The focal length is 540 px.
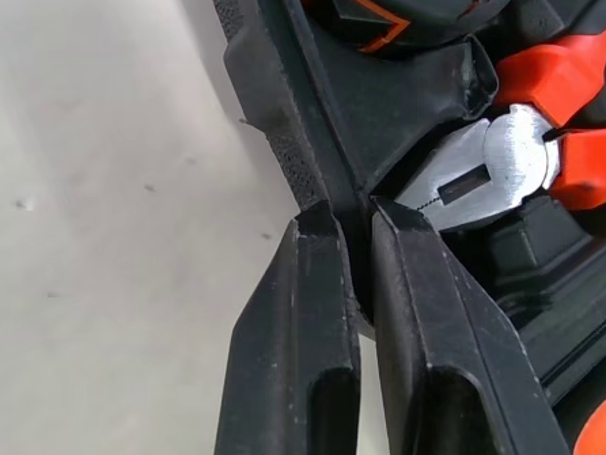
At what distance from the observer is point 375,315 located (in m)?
0.087

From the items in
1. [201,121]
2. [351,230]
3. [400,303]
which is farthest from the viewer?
[201,121]

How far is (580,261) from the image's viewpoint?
0.114 m

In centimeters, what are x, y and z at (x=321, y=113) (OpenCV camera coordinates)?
(0.3, -2.0, 9.2)

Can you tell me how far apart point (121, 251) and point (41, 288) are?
16 millimetres

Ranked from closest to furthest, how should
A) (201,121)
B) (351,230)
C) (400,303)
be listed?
(400,303) → (351,230) → (201,121)

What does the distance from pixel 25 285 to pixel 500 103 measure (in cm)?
10.3

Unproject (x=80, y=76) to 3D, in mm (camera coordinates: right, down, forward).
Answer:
(-45, -31, 107)

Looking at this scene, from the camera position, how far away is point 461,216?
10.7 cm

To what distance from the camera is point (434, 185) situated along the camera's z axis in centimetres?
10.8

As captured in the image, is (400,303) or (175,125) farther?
(175,125)

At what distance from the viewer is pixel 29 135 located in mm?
103

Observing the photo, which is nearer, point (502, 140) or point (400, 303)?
point (400, 303)

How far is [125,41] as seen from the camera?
0.364 ft

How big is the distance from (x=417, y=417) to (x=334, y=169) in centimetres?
4.4

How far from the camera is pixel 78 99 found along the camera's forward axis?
0.107m

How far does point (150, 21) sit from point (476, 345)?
0.305 feet

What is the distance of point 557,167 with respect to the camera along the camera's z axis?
11.3 cm

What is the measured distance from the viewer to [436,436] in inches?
2.55

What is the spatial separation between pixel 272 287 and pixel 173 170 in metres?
0.051

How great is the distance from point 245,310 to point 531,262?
0.067 meters

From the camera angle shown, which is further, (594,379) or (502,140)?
(594,379)

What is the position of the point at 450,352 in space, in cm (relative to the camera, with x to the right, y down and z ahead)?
(1.7, 1.4, 6.3)
